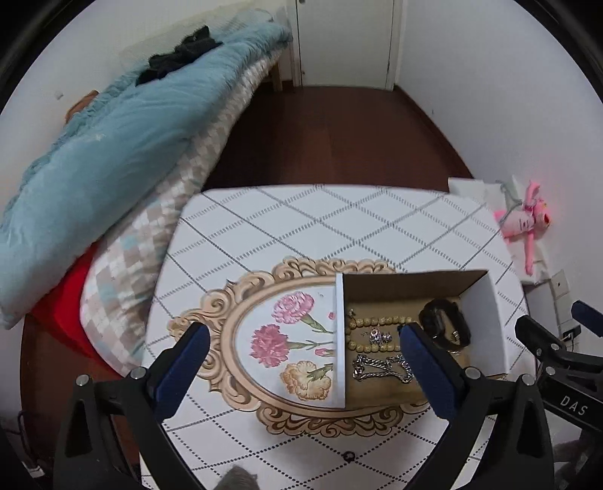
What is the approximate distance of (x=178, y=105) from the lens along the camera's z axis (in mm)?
344

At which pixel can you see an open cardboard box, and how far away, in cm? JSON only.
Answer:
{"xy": [486, 320], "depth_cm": 18.8}

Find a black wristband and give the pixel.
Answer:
(445,324)

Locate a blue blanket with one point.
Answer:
[113, 143]

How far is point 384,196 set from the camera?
34.0 centimetres

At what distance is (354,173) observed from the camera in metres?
1.023

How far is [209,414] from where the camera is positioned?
0.645 ft

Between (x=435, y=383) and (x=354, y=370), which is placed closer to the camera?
(x=435, y=383)

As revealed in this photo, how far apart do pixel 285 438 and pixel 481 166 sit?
1.235 meters

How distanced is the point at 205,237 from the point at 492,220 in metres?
0.485

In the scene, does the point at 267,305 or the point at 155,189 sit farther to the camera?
the point at 155,189

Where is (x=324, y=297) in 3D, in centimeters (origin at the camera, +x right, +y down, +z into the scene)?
(2.4, 4.8, 26.5)

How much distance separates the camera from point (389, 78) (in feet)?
5.021

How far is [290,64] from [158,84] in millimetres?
1670

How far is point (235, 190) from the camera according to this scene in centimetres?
36.0

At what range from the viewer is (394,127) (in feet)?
4.122

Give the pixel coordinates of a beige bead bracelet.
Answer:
[377,322]

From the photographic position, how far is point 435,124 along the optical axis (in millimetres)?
1154

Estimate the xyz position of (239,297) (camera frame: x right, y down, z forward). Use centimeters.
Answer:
(-7.8, 5.0, 26.9)

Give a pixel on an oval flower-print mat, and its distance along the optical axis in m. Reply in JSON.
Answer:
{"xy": [264, 339], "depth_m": 0.243}

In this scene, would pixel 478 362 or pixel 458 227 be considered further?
pixel 458 227

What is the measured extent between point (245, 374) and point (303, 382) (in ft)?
0.211

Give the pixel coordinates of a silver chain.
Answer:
(381, 368)
